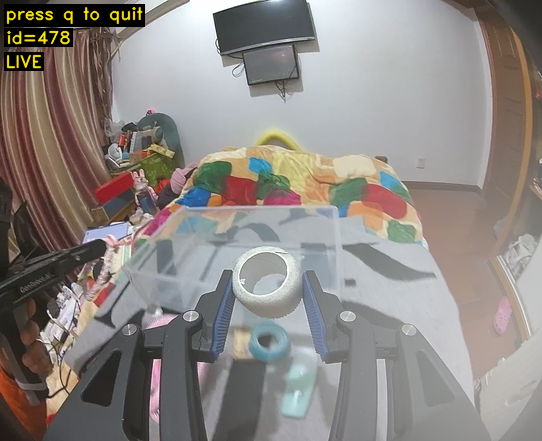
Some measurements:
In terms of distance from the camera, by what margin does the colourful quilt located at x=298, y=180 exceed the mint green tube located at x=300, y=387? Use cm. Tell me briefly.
That's about 68.5 centimetres.
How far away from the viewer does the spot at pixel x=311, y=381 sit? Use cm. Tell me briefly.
14.6 centimetres, roughly.
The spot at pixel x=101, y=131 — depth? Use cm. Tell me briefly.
It's roughly 140.6 centimetres from the lens.
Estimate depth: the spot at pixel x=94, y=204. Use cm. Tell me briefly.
I'd say 135.3 centimetres.
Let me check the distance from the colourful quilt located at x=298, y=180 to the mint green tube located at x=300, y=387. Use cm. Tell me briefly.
roughly 76.3 centimetres
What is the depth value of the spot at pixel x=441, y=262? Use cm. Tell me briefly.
Depth: 89.1 centimetres.
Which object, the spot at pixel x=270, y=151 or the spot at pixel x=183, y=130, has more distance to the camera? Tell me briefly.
I'd go with the spot at pixel x=183, y=130.
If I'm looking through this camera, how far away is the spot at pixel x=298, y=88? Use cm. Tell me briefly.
It's about 133.9 centimetres away.
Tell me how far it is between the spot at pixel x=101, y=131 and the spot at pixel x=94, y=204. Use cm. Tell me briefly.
About 74.2 centimetres, straight-line.
